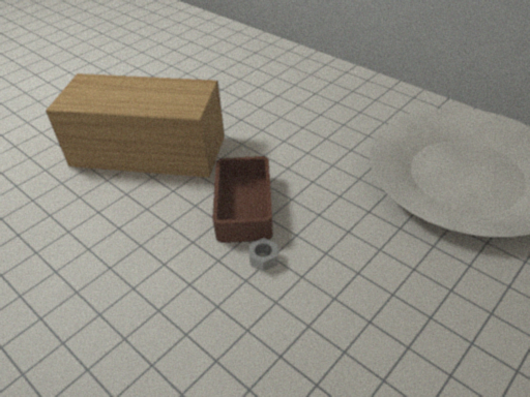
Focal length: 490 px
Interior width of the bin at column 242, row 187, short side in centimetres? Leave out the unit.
3.7
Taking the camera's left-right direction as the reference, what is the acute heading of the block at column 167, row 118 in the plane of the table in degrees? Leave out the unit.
9
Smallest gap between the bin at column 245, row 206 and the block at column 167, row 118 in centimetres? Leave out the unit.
0.9
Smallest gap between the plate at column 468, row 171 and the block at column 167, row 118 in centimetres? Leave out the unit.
13.0
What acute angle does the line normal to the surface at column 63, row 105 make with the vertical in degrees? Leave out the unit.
2
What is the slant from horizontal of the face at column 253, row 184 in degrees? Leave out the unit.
0
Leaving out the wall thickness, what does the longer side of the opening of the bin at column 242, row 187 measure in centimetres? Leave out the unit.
6.7
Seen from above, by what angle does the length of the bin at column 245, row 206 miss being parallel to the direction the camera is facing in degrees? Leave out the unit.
0
